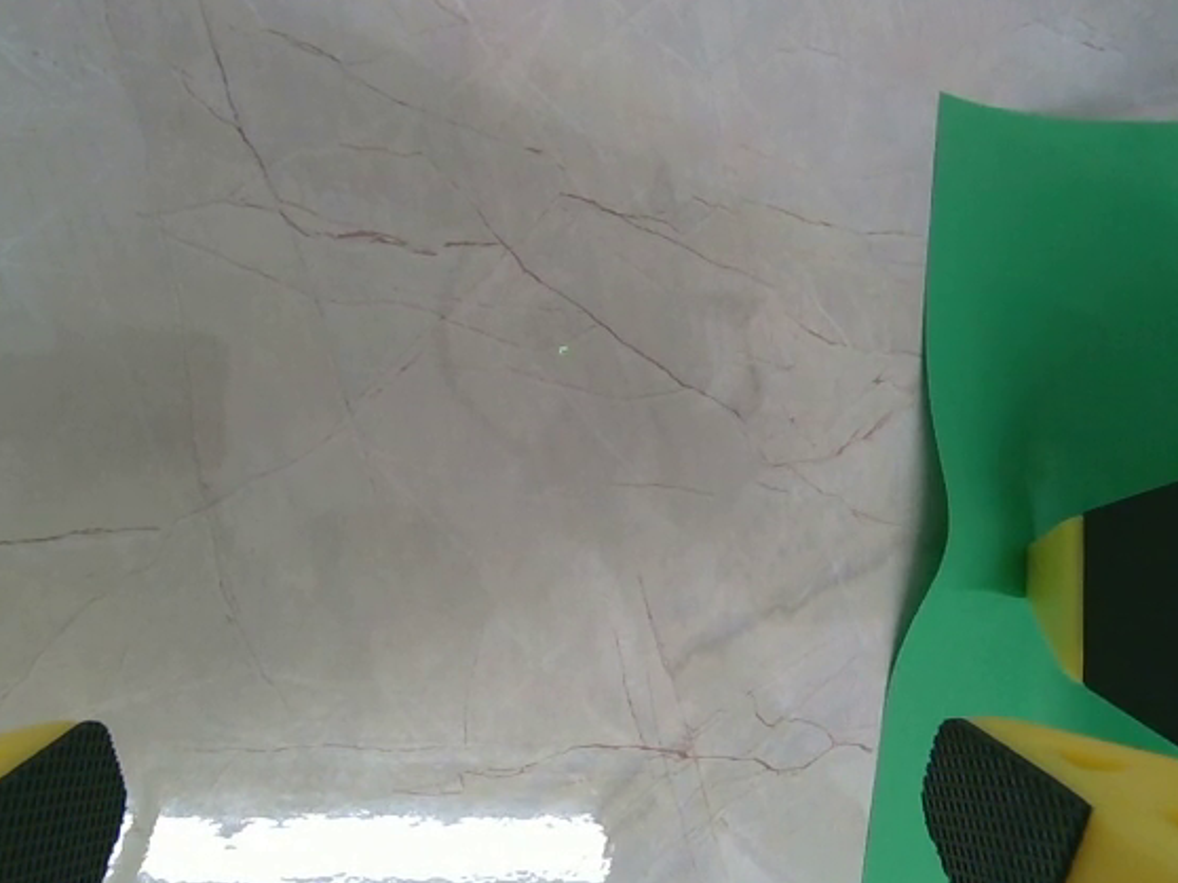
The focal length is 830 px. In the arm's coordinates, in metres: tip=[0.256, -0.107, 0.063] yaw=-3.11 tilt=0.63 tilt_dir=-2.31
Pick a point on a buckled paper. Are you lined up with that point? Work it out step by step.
Buckled paper: pixel (1065, 317)
Spot straight below the gripper: (386, 659)
Gap right in the picture ≈ 0.171 m
Gap up in the picture ≈ 0.065 m
Picture right, in the arm's axes = (cos(yaw), sin(yaw)) = (cos(-3.11), sin(-3.11)) = (-1.000, -0.032)
Picture up, in the arm's axes = (-sin(yaw), cos(yaw)) = (0.032, -1.000)
Move = gap right × picture right + gap up × picture up = 0.171 × (-1.000, -0.032) + 0.065 × (0.032, -1.000) = (-0.169, -0.070) m
Goal = tip + move = (0.256, -0.107) + (-0.169, -0.070) = (0.087, -0.177) m
Distance to move = √((-0.169)² + (-0.070)²) = 0.183 m
Lined up (within 0.02 m)? 0.183 ≥ 0.02, so no
